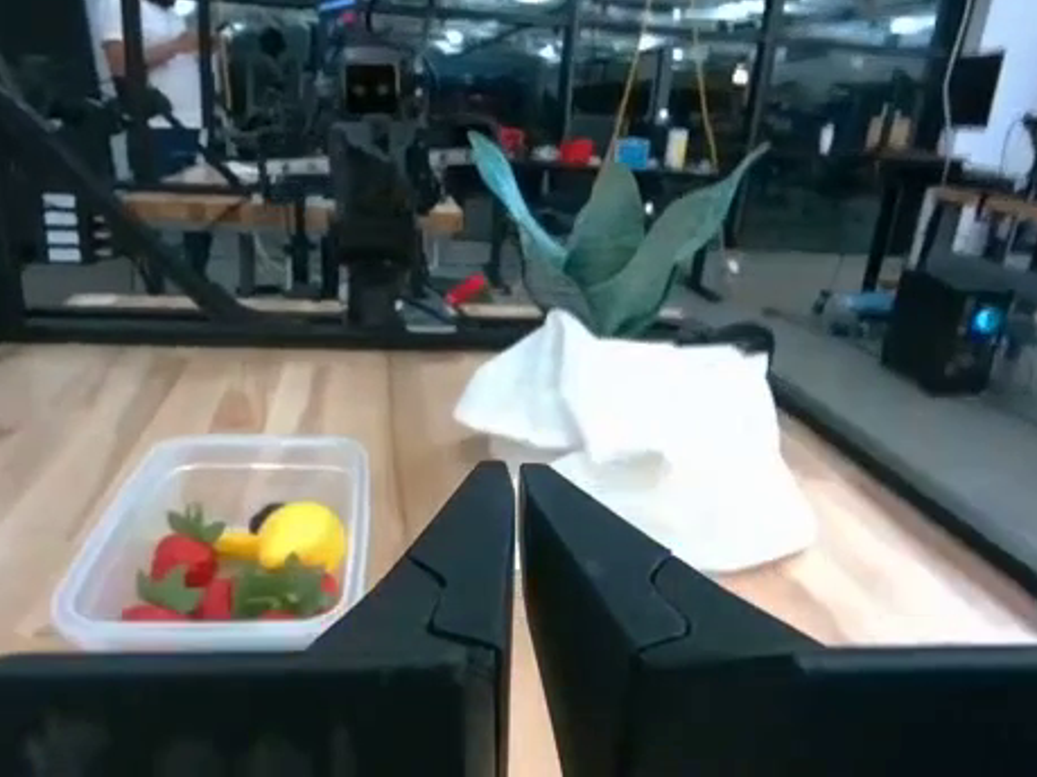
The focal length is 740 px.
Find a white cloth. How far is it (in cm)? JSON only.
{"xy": [654, 414], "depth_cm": 43.1}
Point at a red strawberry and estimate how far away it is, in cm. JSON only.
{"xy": [218, 604], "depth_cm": 32.0}
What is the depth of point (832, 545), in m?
0.444
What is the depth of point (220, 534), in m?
0.366
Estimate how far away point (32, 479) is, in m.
0.465
